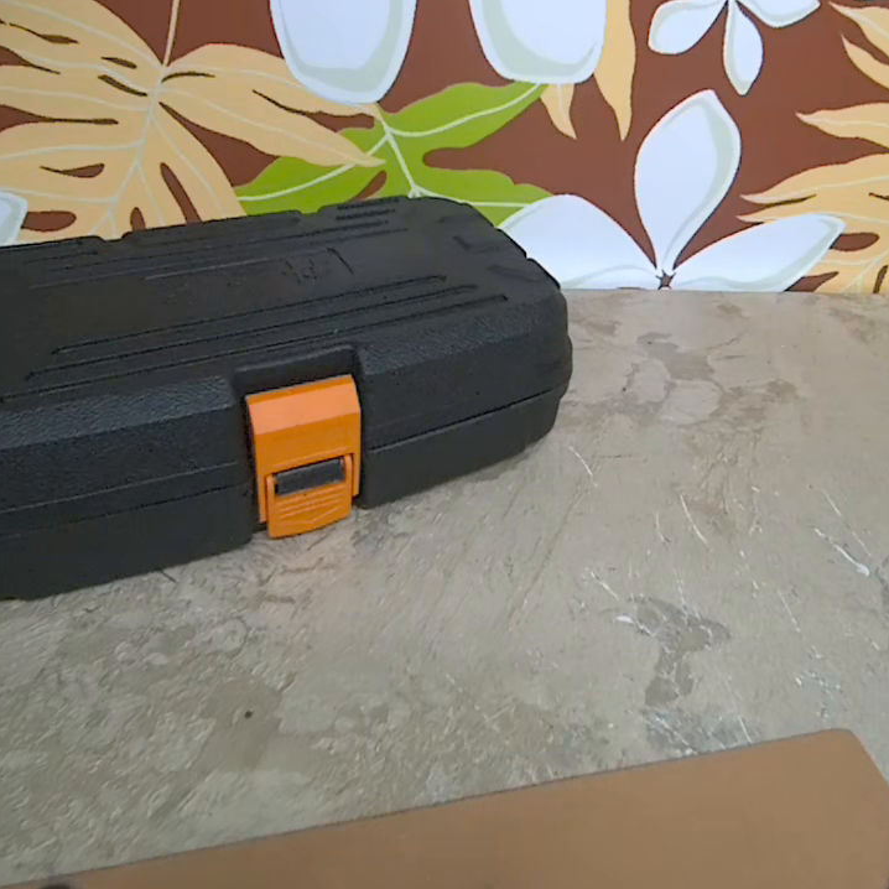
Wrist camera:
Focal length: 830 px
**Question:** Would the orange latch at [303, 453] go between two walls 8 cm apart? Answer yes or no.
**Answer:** yes

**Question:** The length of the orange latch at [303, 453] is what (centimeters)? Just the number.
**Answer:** 5.2

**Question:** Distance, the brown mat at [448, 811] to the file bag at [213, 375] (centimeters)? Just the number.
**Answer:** 14.1

